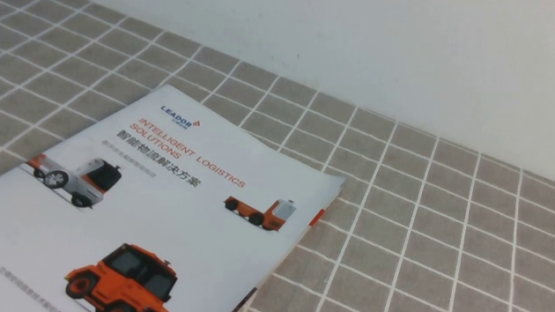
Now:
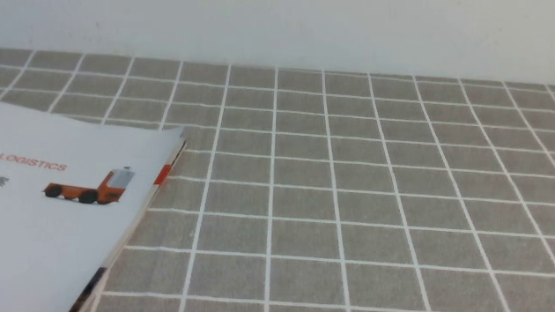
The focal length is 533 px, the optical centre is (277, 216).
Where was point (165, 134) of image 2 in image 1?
[328, 179]
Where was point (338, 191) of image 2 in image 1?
[458, 283]
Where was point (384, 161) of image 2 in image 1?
[508, 267]
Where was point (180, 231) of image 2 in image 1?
[317, 274]
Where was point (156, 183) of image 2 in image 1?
[310, 225]
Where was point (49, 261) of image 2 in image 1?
[217, 266]
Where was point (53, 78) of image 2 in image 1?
[249, 93]
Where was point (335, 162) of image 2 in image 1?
[463, 253]
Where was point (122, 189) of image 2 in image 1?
[282, 221]
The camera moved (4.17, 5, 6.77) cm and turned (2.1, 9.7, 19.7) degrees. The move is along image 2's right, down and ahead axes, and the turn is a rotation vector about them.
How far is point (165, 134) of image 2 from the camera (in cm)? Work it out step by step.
Same point in image 1: (328, 179)
Lens distortion: small
Without the rotation = (328, 179) rotated by (-2.1, -9.7, -19.7) degrees = (227, 199)
Shift in y = 199 − 134 = 65 px
Pixels from centre = 199 − 216 = -17 px
Depth = (focal length × move down − pixels from centre × move ahead) ÷ shift = (533 × 5 − (-17) × 6.77) ÷ 65 = (2665 − (-115.09)) ÷ 65 = 2780.09 ÷ 65 = 42.8 cm
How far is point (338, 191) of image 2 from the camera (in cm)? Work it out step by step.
Same point in image 1: (458, 283)
Lens distortion: small
Without the rotation = (458, 283) rotated by (-2.1, -9.7, -19.7) degrees = (379, 252)
Shift in y = 252 − 191 = 61 px
Pixels from centre = 252 − 216 = 36 px
Depth = (focal length × move down − pixels from centre × move ahead) ÷ shift = (533 × 5 − 36 × 6.77) ÷ 61 = (2665 − 243.72) ÷ 61 = 2421.28 ÷ 61 = 39.7 cm
